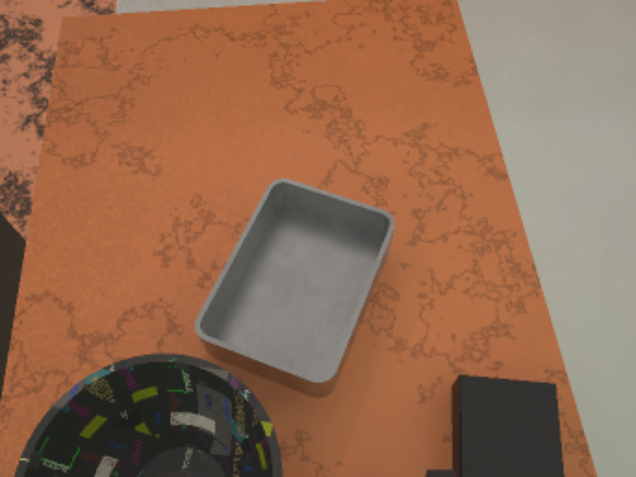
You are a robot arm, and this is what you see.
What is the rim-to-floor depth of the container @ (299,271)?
3.1cm
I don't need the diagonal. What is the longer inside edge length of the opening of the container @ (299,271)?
13.2cm
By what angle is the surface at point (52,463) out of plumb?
14 degrees
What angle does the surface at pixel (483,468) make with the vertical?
90 degrees
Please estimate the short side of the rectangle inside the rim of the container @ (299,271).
9.2cm
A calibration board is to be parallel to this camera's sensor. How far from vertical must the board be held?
58 degrees
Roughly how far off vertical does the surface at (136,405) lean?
27 degrees
